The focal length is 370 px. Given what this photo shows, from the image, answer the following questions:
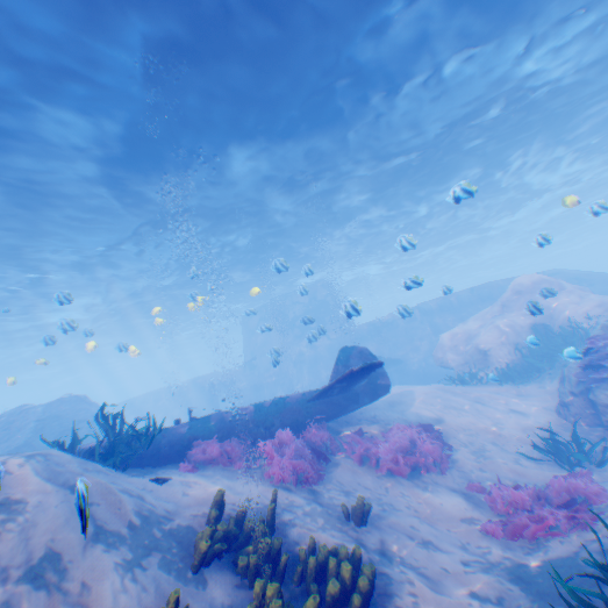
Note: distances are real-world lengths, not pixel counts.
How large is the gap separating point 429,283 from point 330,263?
33.3m

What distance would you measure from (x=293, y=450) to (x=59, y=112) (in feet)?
37.2

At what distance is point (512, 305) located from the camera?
19991 mm

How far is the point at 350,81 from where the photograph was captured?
12362 millimetres

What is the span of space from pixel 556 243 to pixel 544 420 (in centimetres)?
5418

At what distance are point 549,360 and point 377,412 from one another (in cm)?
847

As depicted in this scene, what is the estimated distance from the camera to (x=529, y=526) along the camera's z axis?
706 centimetres

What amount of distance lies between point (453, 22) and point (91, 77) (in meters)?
10.6

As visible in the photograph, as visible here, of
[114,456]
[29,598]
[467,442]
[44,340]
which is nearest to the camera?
[29,598]

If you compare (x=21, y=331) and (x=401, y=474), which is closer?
(x=401, y=474)

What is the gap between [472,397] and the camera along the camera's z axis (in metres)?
14.0

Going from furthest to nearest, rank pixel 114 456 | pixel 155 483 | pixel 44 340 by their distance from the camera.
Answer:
pixel 44 340 → pixel 114 456 → pixel 155 483

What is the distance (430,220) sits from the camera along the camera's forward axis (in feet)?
96.9

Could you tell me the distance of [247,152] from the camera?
14.5 metres

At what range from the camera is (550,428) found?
10.9m

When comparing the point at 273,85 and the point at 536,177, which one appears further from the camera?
the point at 536,177

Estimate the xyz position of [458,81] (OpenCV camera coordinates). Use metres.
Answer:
(5.75, -8.32, 13.98)

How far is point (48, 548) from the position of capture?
440 centimetres

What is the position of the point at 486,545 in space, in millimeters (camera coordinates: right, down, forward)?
(3196, 4254, 6933)

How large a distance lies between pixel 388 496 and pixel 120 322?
3297 centimetres

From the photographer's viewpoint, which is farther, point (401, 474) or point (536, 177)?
point (536, 177)

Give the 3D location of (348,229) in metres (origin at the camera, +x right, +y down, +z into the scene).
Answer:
(3.08, -5.32, 26.52)

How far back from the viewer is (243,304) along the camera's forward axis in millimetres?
40974
